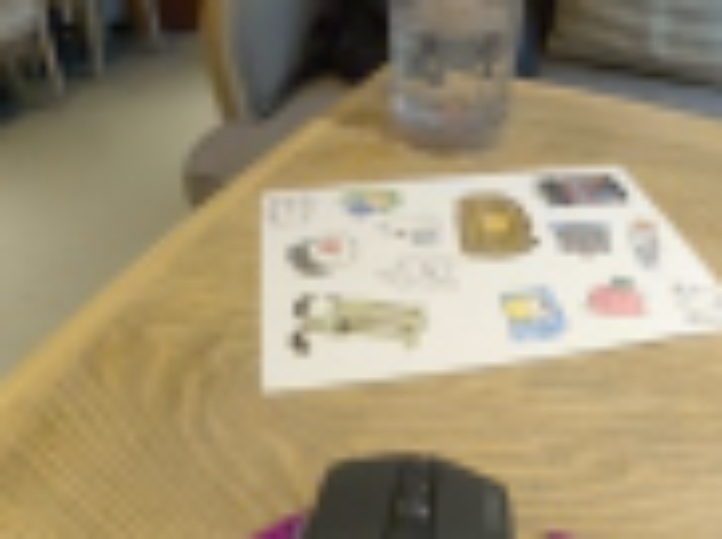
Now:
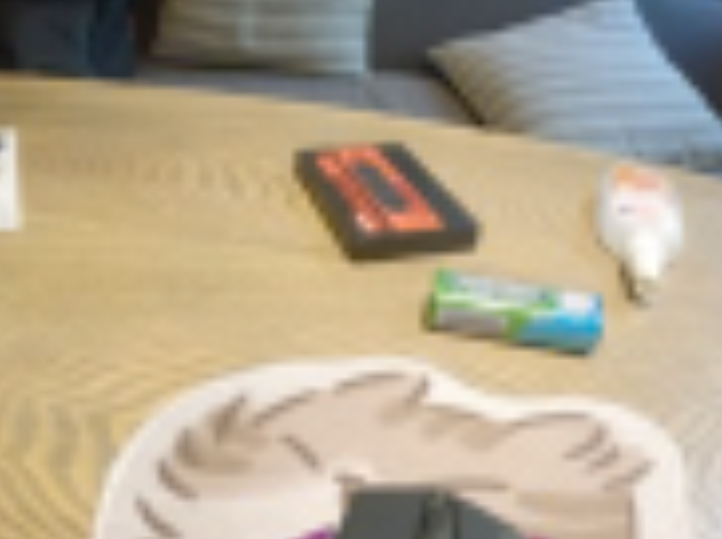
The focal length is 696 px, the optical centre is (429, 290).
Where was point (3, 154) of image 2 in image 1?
[639, 204]
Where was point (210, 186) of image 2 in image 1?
out of view
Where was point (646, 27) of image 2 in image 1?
out of view
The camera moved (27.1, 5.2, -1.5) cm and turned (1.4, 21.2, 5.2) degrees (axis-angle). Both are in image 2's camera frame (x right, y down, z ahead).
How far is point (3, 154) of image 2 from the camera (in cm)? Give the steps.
Same point in image 1: (639, 204)
Lens distortion: too large to triangulate
Depth by eye ≈ 42.4 cm
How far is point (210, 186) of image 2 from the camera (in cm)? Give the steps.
Same point in image 1: out of view, so can't triangulate
Depth by eye ≈ 42.5 cm
